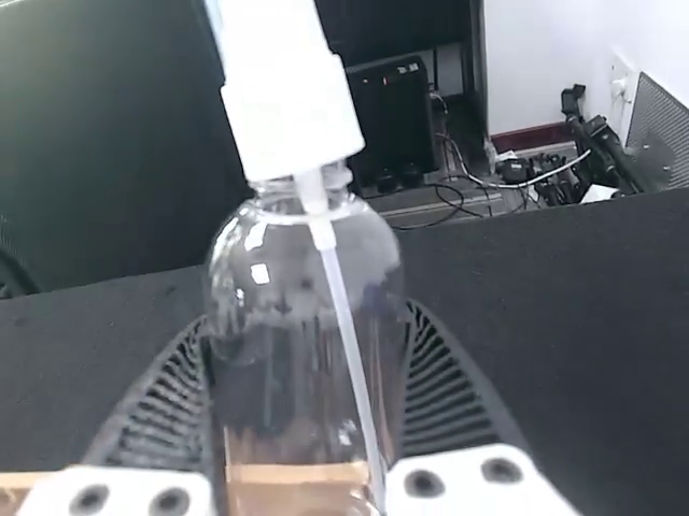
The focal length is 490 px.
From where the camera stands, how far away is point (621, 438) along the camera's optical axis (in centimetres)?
21.5

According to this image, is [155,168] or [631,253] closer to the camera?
[631,253]

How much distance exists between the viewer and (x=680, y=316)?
25.4cm

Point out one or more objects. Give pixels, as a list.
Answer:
- clear bottle [292, 280]

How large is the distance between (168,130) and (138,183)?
0.086m

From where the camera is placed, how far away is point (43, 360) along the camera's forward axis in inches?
13.33

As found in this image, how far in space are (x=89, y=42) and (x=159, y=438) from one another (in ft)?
1.853

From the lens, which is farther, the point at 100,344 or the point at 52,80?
the point at 52,80

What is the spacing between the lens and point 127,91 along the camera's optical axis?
0.568m

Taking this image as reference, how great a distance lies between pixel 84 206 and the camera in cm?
65.1

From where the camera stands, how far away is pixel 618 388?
23.3 centimetres

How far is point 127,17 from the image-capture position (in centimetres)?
52.6

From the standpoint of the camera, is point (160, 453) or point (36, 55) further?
point (36, 55)

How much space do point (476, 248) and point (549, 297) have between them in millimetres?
63

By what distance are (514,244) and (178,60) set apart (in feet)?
1.422

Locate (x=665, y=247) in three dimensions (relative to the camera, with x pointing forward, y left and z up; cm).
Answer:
(29.3, -19.6, 0.4)

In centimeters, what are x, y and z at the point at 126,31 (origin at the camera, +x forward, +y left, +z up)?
(53.3, 23.0, 24.2)

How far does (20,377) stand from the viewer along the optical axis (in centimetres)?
33.1
